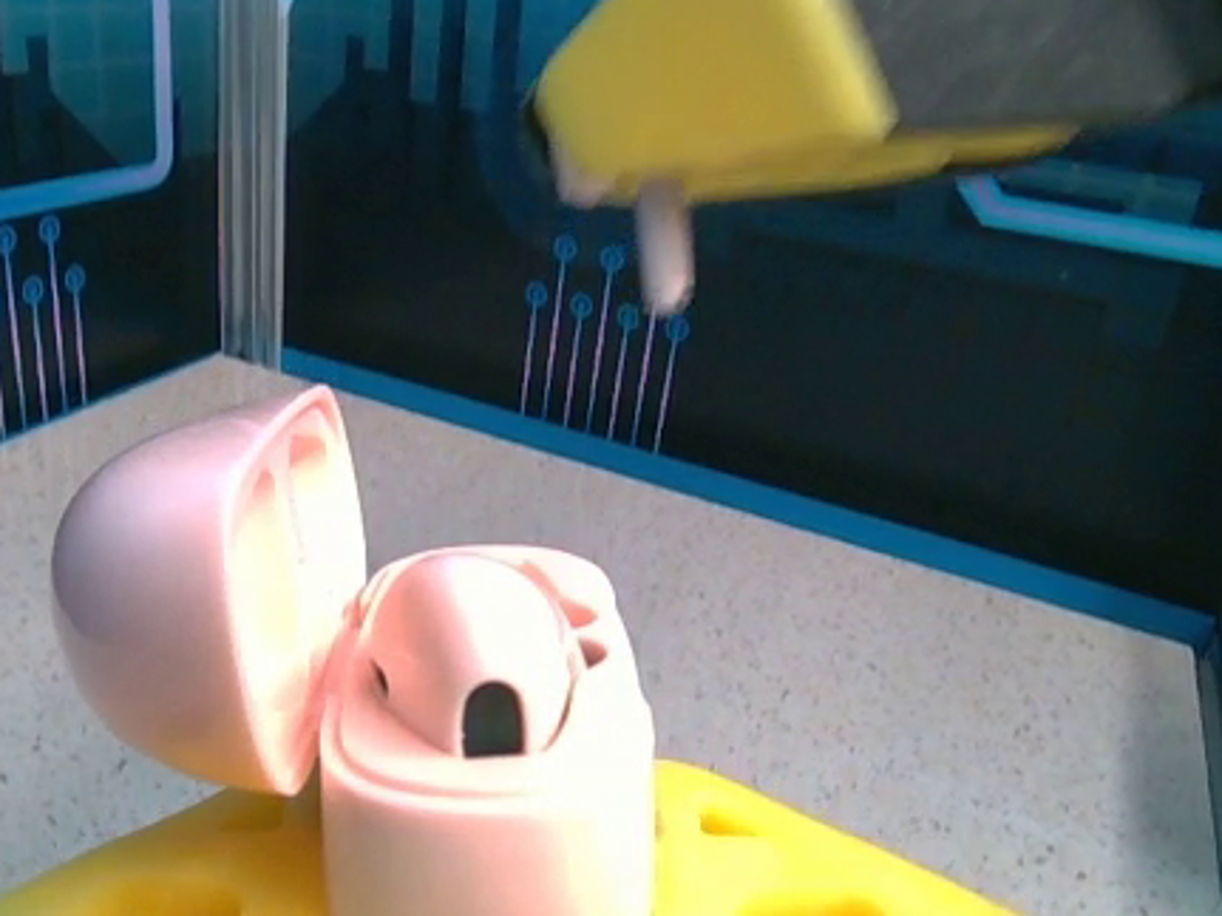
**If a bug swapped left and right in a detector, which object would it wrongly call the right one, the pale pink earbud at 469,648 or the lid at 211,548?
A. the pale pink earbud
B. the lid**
B.

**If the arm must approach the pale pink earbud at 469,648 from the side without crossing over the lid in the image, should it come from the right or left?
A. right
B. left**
A.

